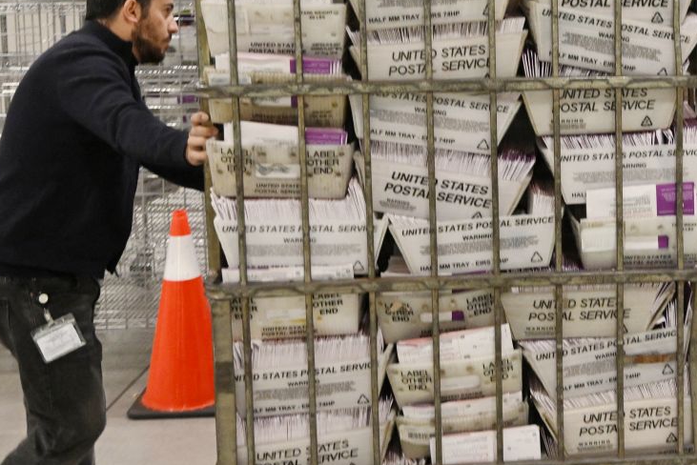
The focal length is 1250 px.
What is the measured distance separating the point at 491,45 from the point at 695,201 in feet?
1.76

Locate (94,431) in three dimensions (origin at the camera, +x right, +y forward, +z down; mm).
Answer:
(-717, 3707, 563)

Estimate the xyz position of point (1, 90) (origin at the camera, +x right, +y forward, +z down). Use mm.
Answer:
(-1648, 6112, -687)

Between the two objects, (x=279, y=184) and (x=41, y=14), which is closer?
(x=279, y=184)

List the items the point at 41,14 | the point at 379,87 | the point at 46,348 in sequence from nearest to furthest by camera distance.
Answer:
the point at 379,87, the point at 46,348, the point at 41,14

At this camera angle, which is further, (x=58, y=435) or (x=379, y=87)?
(x=58, y=435)

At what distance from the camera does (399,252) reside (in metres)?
2.63

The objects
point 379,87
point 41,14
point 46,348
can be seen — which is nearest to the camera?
point 379,87

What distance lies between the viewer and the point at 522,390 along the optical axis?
2.62 m

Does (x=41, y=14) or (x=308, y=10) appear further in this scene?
(x=41, y=14)

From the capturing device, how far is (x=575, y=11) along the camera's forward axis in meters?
2.43

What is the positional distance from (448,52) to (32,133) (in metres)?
1.51

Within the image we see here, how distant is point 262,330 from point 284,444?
24 cm

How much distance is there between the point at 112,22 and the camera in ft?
11.7

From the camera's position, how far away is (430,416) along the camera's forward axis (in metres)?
2.58

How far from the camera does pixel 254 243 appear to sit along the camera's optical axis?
2.54 metres

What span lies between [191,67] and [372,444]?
11.9 feet

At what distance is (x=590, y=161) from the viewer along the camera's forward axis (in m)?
2.46

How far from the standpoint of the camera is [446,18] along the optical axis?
244cm

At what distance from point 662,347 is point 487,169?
1.72ft

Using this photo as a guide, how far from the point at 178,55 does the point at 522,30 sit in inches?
146

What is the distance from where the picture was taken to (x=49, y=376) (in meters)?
3.61

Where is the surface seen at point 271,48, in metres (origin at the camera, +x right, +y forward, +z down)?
(-0.15, 2.49, -0.37)
